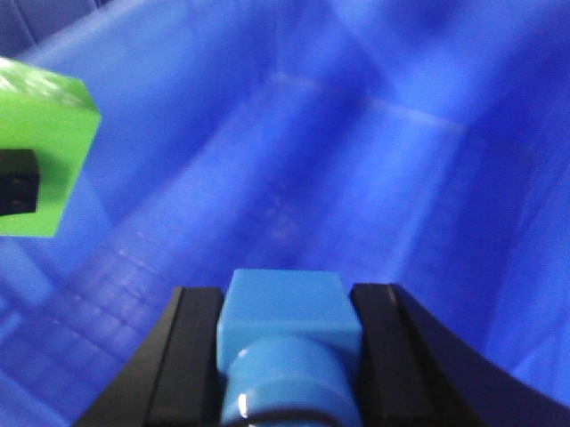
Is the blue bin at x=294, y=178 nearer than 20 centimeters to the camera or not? No
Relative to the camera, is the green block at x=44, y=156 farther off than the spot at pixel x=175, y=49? No
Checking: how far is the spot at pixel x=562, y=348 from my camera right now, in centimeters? 21.3
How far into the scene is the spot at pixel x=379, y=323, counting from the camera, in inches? 3.7
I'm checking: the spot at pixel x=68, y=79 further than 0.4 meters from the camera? No
